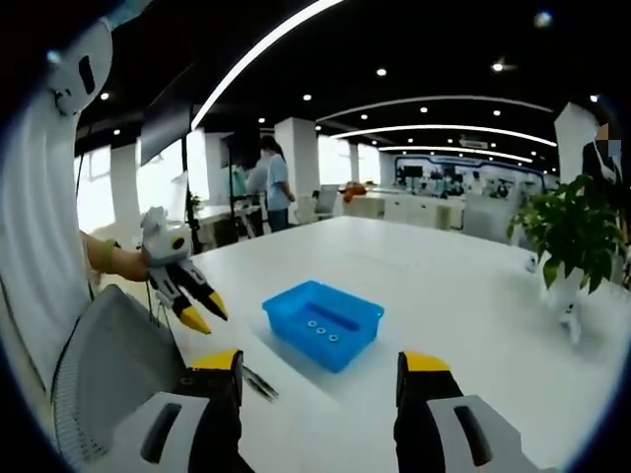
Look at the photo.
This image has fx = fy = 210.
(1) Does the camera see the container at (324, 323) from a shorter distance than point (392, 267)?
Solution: yes
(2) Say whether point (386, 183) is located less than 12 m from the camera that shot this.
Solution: yes
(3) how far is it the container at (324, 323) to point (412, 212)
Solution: 2561 mm
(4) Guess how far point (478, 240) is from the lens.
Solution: 773 mm
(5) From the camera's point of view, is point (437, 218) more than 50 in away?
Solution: yes
